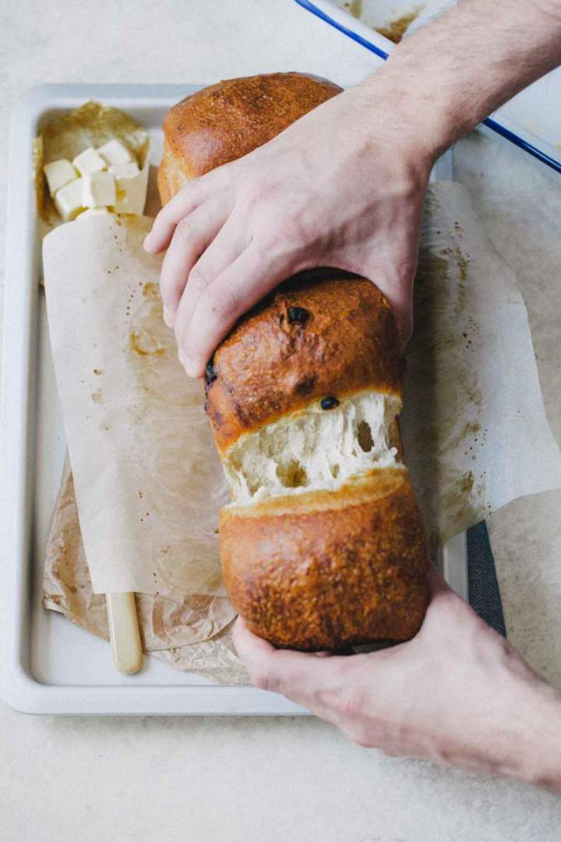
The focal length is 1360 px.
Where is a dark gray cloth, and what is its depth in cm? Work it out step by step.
Pixel: (484, 578)
Endpoints: (474, 525), (503, 637)
Size in pixels = √((503 − 474)² + (637 − 525)²) = 116 px
Actual size ≈ 6.4 cm
Distance = focal length × actual size ÷ size in pixels = 1360 × 6.4 ÷ 116 = 75.0 cm
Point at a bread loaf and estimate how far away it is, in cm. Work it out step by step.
Pixel: (306, 422)
Endpoints: (239, 82), (348, 645)
Size in pixels = √((348 − 239)² + (645 − 82)²) = 573 px
Actual size ≈ 27.4 cm
Distance = focal length × actual size ÷ size in pixels = 1360 × 27.4 ÷ 573 = 65.0 cm
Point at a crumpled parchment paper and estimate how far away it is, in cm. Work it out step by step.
Pixel: (130, 416)
Endpoints: (86, 221), (171, 595)
Size in pixels = √((171 − 86)² + (595 − 221)²) = 384 px
Actual size ≈ 20.6 cm
Distance = focal length × actual size ÷ size in pixels = 1360 × 20.6 ÷ 384 = 73.0 cm
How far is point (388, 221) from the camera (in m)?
0.66
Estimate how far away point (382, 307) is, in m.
0.66
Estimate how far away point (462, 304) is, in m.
0.75
